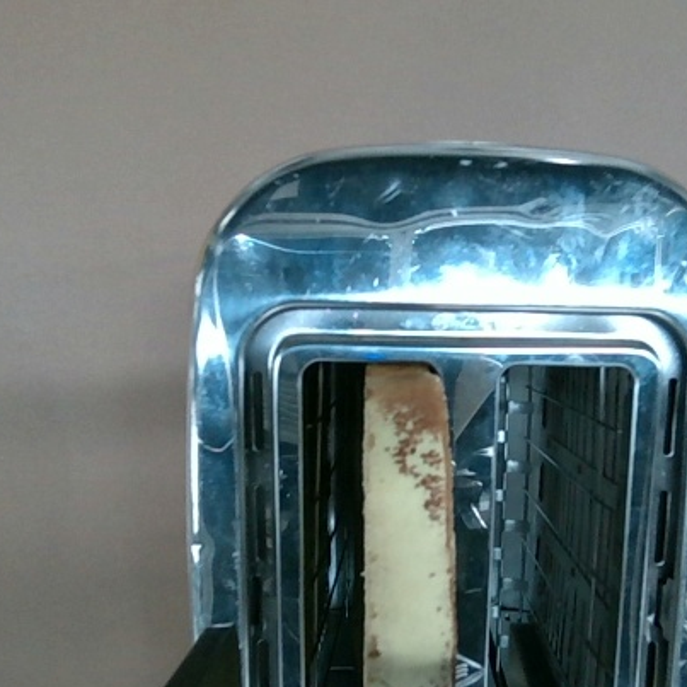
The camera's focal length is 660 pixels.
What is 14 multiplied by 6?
14 multiplied by 6 is 84.

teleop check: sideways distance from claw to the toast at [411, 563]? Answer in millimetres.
10 mm right

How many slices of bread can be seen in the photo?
Just one

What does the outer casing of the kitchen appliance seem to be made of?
It seems to be made of shiny, polished metal.

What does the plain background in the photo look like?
It is a plain, smooth surface in a dull greyish-brown colour.

